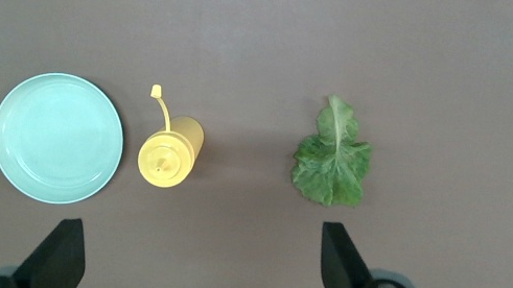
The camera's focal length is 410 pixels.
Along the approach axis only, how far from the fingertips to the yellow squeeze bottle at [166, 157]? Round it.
Estimated 29 centimeters.
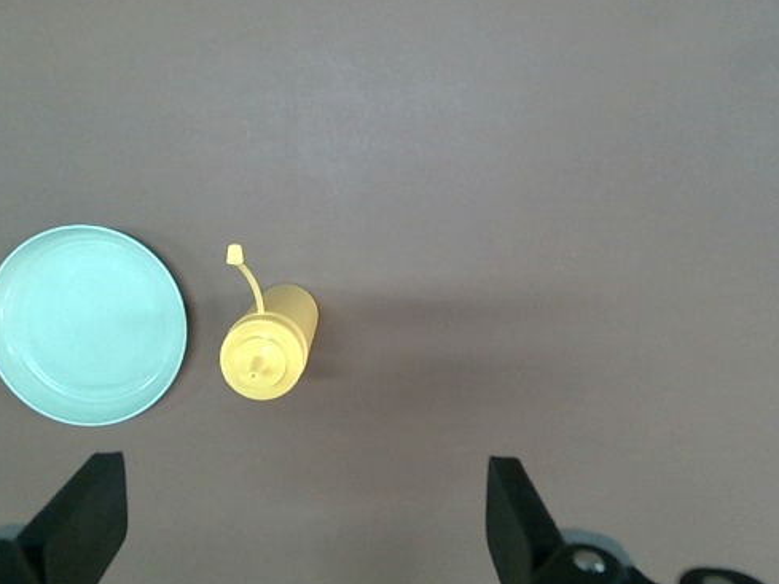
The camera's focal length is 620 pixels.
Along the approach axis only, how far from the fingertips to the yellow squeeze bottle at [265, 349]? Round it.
Estimated 27 centimeters.
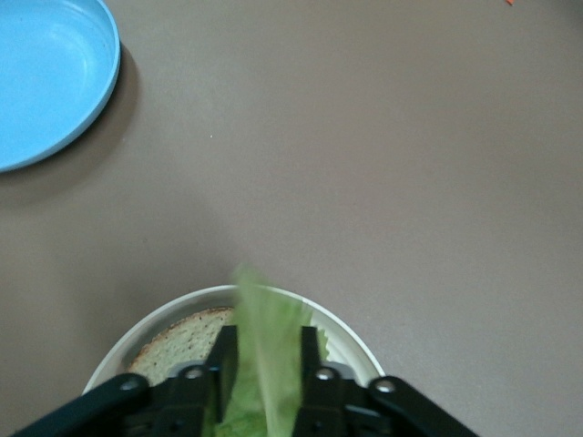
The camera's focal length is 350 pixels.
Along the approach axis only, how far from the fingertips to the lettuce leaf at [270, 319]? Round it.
Estimated 4 centimeters.
